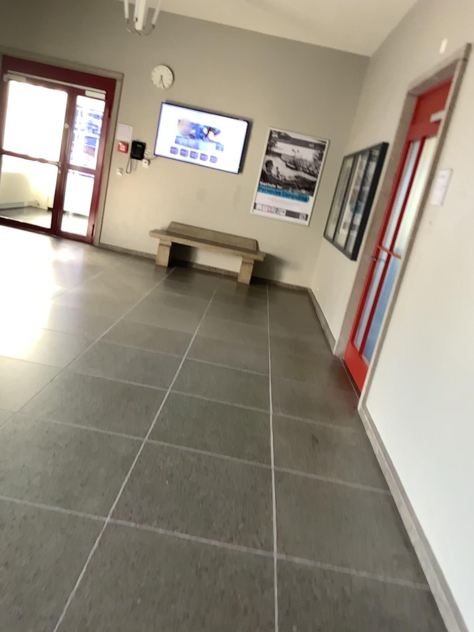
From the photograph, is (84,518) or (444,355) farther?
(444,355)

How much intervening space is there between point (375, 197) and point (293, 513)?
336 centimetres

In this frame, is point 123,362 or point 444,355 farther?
point 123,362

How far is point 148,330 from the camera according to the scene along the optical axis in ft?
14.9

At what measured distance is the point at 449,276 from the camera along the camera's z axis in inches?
107

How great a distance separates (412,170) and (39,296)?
339cm

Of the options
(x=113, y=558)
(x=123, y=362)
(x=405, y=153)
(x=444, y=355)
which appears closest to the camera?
(x=113, y=558)

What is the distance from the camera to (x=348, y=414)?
145 inches

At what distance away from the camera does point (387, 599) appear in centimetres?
201

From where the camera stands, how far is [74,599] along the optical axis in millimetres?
1706

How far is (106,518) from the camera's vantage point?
211 centimetres

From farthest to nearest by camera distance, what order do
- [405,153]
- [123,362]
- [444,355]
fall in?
[405,153] > [123,362] > [444,355]

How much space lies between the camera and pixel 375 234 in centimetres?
466

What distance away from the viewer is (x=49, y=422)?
2.73 meters

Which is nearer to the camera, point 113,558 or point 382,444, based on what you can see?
point 113,558

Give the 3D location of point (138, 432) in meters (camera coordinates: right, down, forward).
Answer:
(-0.54, 0.64, 2.83)

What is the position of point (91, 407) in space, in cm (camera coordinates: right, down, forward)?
(-84, 53, 298)

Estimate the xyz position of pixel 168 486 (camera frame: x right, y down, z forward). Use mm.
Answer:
(-322, 790, 2406)

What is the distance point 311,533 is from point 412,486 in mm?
613

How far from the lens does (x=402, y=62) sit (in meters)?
4.78

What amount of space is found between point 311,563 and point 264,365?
2301 millimetres

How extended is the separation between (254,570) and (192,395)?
1.57 metres

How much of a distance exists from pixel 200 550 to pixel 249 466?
2.39 ft
